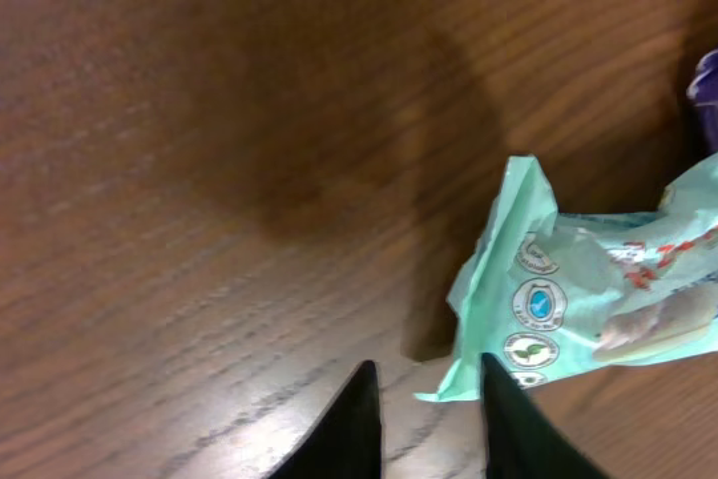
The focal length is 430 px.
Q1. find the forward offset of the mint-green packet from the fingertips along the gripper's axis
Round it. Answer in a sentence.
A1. To be level with the mint-green packet, the gripper must still advance 3 cm.

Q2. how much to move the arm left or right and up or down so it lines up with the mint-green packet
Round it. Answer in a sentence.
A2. To aim the arm at the mint-green packet, jog it 4 cm right and 2 cm up.

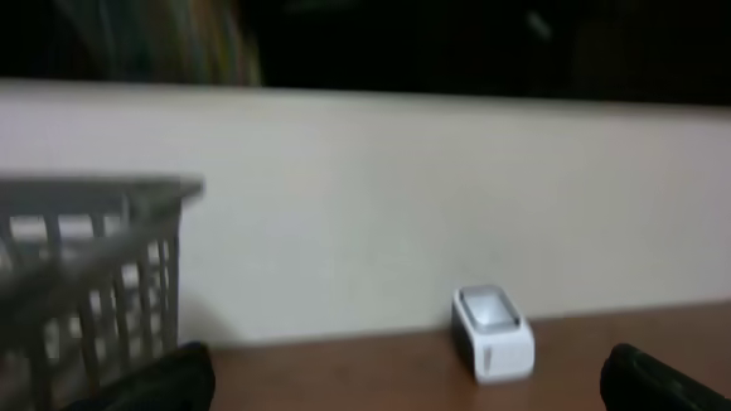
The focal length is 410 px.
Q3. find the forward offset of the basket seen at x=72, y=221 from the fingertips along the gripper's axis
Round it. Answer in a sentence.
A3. To be level with the basket, the gripper must still advance 26 cm.

